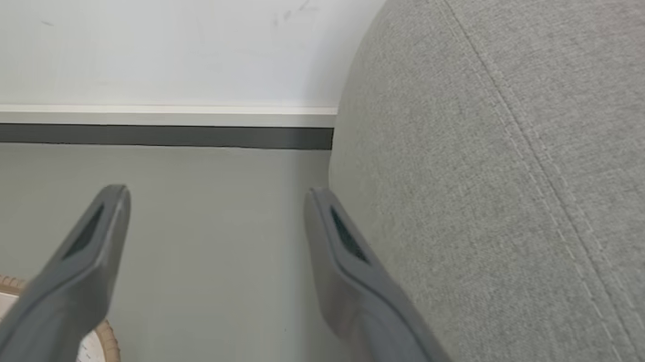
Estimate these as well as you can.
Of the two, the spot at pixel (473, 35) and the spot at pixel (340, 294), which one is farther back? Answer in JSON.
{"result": "spot at pixel (473, 35)"}

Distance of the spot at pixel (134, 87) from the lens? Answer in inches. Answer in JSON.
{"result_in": 22.1}

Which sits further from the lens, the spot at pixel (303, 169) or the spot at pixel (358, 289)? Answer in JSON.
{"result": "spot at pixel (303, 169)"}

